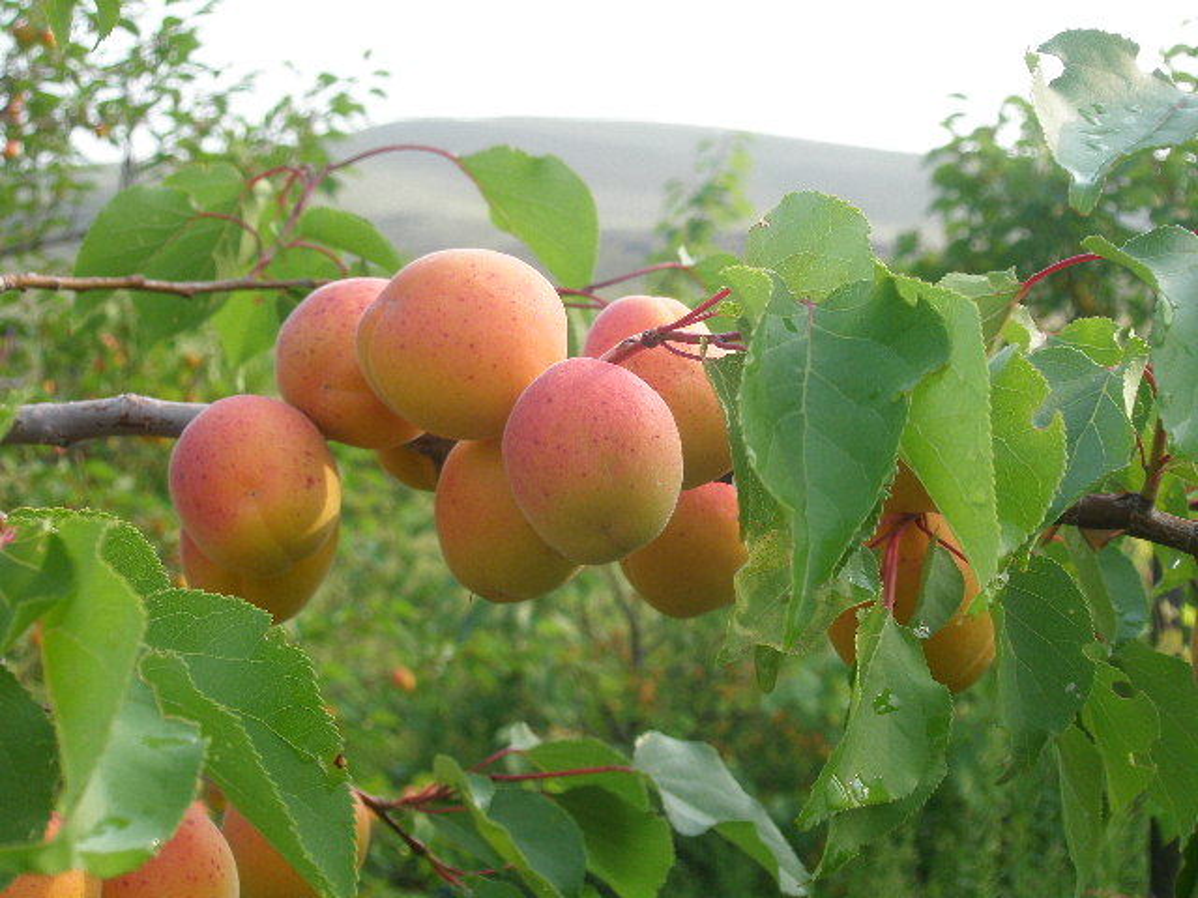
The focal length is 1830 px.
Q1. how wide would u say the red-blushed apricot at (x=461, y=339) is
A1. 4.8 cm

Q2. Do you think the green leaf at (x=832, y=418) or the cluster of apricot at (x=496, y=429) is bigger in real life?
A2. The cluster of apricot

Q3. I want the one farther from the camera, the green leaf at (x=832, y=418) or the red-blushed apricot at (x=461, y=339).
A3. The red-blushed apricot

